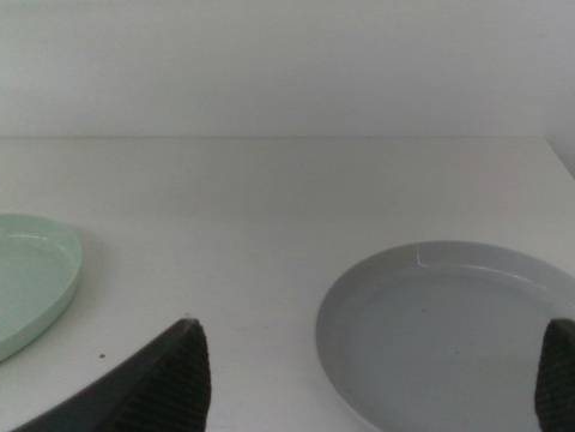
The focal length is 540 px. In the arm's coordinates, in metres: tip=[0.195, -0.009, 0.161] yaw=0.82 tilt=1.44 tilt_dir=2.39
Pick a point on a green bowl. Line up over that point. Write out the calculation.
Green bowl: pixel (11, 282)
Spot straight below the gripper: below the image
Offset right in the image ≈ -0.250 m
Offset up in the image ≈ 0.232 m
Image right, in the arm's axes = (cos(yaw), sin(yaw)) = (cos(0.82), sin(0.82)) = (0.682, 0.731)
Image up, in the arm's axes = (-sin(yaw), cos(yaw)) = (-0.731, 0.682)
Move = offset right * image right + offset up * image up = -0.250 * (0.682, 0.731) + 0.232 * (-0.731, 0.682) = (-0.340, -0.025) m
New position = tip + move = (0.195, -0.009) + (-0.340, -0.025) = (-0.145, -0.034) m
Distance to move = sqrt((-0.340)^2 + (-0.025)^2) = 0.341 m
Lined up before the move (within 0.02 m)? 0.341 >= 0.02, so no
